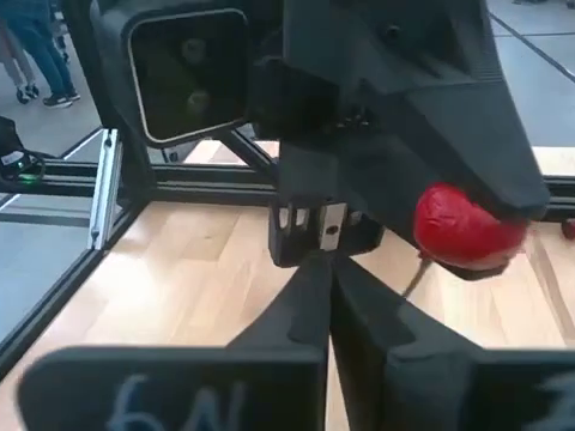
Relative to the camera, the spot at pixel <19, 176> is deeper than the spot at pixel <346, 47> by 48.4 cm.
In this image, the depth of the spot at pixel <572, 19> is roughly 436.9 cm.
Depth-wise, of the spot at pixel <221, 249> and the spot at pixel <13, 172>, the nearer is the spot at pixel <221, 249>.
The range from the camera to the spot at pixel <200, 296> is 40.5 cm.
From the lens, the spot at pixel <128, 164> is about 51.8 cm away.
